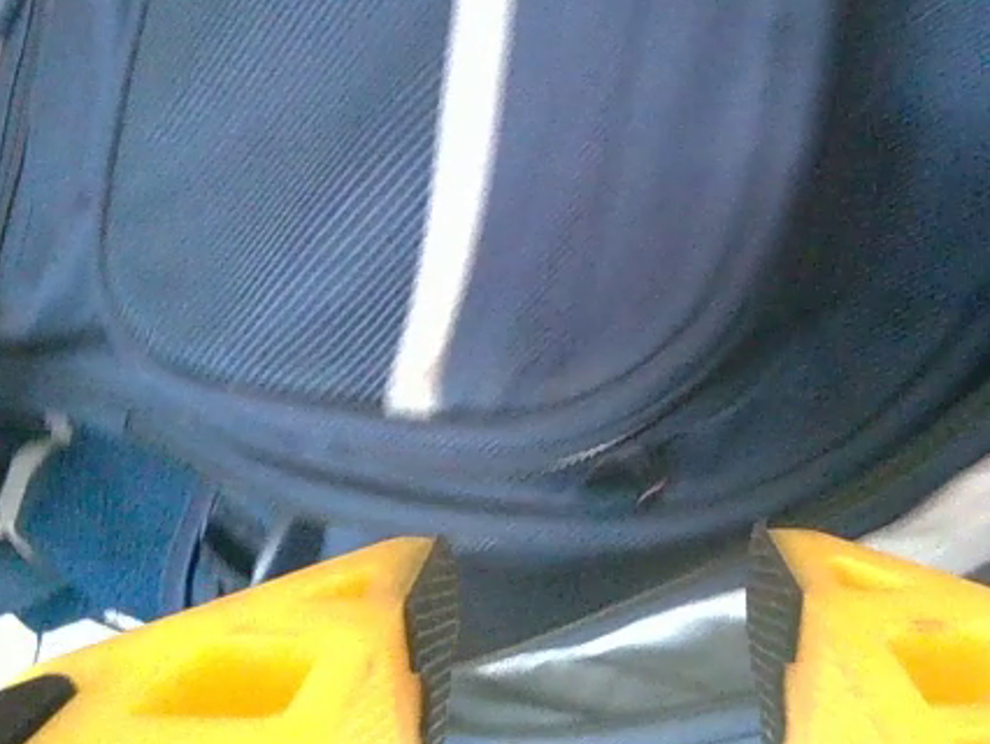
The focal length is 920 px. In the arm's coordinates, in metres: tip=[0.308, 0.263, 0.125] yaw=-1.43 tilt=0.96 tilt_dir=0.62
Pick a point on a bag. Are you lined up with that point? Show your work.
Bag: pixel (526, 117)
Where the gripper would land, going straight down: (681, 582)
Error right in the image ≈ -0.019 m
Error up in the image ≈ 0.064 m
Image right, in the arm's axes = (cos(yaw), sin(yaw)) = (cos(-1.43), sin(-1.43)) = (0.140, -0.990)
Image up, in the arm's axes = (-sin(yaw), cos(yaw)) = (0.990, 0.140)
Move = error right × image right + error up × image up = -0.019 × (0.140, -0.990) + 0.064 × (0.990, 0.140) = (0.061, 0.028) m
New position = tip + move = (0.308, 0.263) + (0.061, 0.028) = (0.369, 0.291) m
Distance to move = √(0.061² + 0.028²) = 0.067 m
Lined up (within 0.02 m)? 0.067 ≥ 0.02, so no
